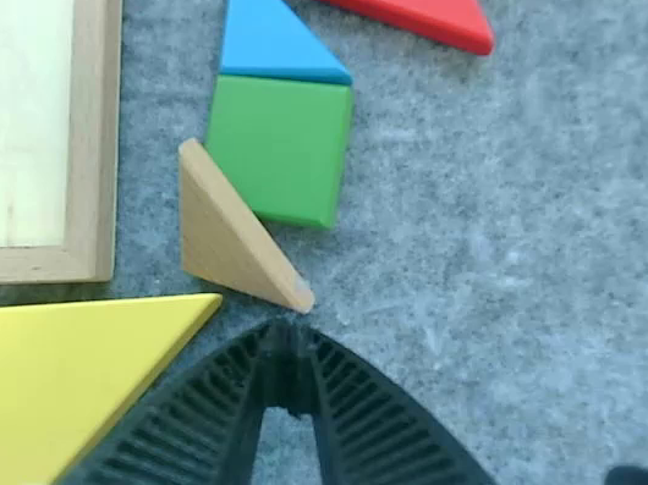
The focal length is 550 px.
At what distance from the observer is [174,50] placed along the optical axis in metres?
0.15

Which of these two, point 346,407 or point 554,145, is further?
point 554,145

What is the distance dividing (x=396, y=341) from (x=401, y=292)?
0.01m

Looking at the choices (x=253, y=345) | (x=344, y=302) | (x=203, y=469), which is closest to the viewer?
(x=203, y=469)

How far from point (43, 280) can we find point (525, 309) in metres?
0.12

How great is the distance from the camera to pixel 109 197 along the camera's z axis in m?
0.14

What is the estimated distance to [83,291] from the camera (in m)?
0.15

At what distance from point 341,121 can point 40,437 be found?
0.345 ft

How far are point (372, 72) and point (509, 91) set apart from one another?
0.04 metres

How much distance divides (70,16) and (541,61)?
12.9 cm

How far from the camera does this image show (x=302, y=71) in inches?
5.36

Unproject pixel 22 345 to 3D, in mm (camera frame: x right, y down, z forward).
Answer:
(-75, 25, 138)

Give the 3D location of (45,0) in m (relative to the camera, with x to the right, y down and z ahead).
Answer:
(-0.080, -0.070, 0.158)

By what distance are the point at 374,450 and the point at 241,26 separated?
4.19 inches

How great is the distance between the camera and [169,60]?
0.500 ft

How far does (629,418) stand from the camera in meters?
0.12

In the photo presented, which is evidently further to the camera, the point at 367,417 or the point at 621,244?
the point at 621,244

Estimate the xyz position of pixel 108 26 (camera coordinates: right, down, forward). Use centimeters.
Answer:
(-5.8, -5.8, 14.8)

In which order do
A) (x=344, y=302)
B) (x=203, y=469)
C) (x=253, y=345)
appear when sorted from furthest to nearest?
(x=344, y=302), (x=253, y=345), (x=203, y=469)

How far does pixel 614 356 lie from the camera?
0.13 meters

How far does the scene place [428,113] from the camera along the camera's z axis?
0.14 m

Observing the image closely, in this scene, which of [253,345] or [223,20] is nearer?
[253,345]

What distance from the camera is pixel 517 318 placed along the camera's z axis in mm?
130
